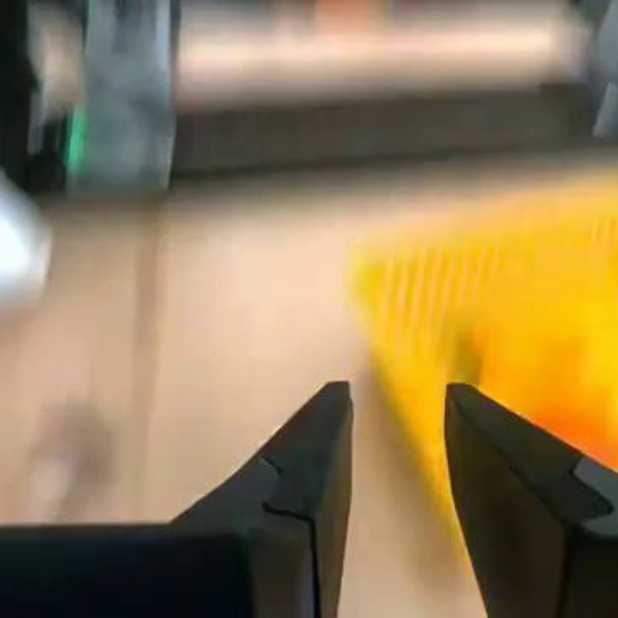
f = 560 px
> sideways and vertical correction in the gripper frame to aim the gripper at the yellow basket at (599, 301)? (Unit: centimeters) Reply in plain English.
Aligning the claw with the yellow basket at (599, 301) in the gripper's frame takes 11 cm right and 3 cm down.
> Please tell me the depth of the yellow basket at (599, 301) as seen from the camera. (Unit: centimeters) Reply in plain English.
27 cm, roughly.
